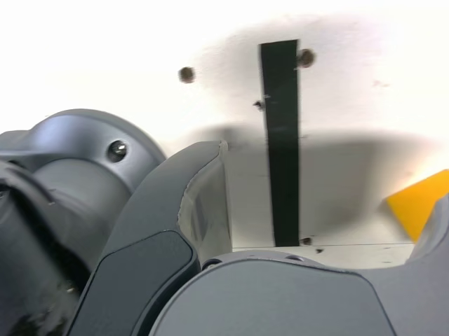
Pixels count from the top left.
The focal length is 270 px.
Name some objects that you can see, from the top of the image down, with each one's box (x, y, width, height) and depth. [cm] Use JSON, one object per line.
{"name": "black tape strip", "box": [260, 40, 40, 206], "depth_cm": 14.5}
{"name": "yellow block", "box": [387, 170, 62, 71], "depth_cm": 17.2}

